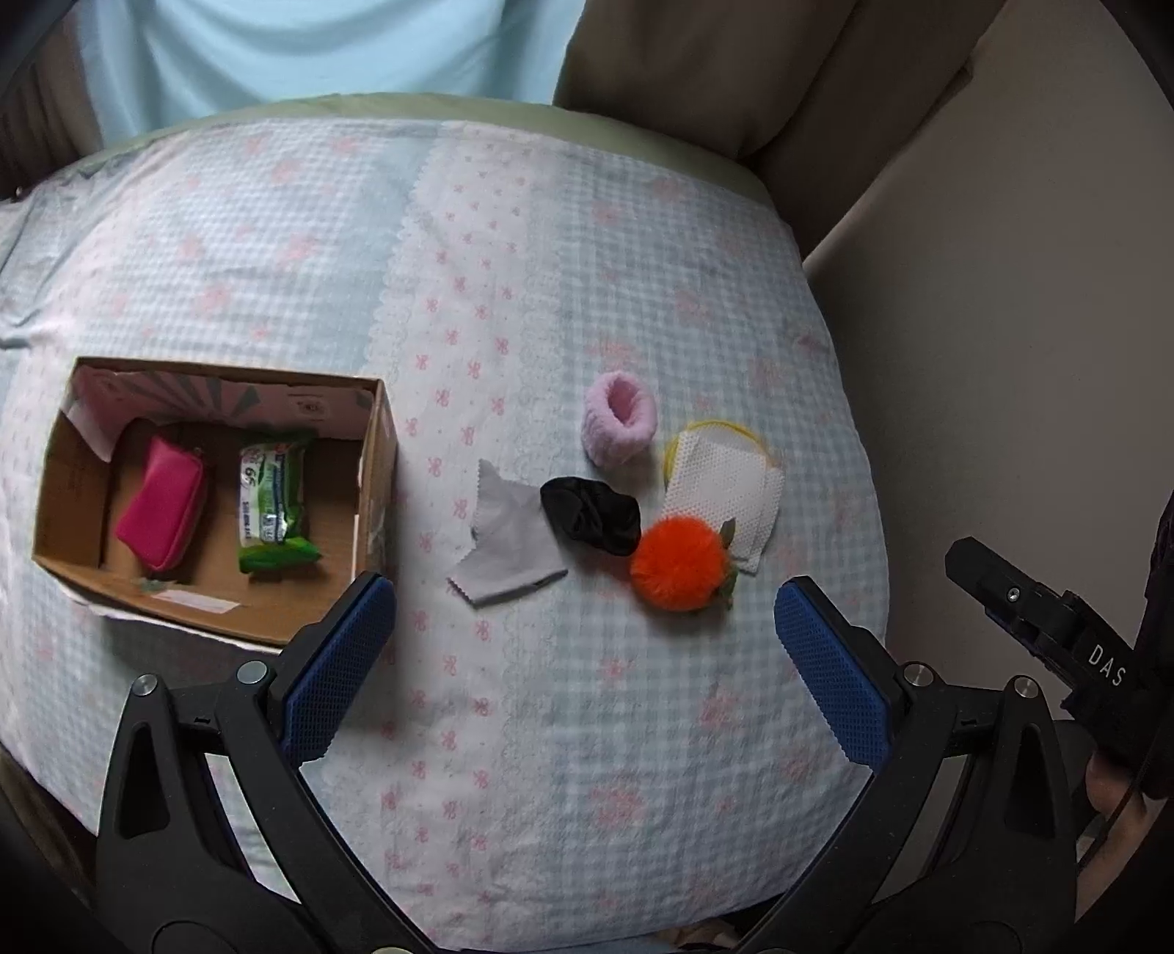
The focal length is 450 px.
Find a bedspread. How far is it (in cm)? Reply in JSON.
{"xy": [569, 763], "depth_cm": 28.6}
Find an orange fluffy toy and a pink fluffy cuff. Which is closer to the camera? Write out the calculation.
Orange fluffy toy: pixel (679, 568), depth ≈ 31.4 cm
Pink fluffy cuff: pixel (621, 409), depth ≈ 37.1 cm
Compare the depths: 31.4 < 37.1
Closer to the camera: orange fluffy toy
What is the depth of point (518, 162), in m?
0.486
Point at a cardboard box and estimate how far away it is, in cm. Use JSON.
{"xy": [213, 409], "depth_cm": 26.7}
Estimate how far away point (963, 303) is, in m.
0.448
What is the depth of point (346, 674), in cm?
8.1
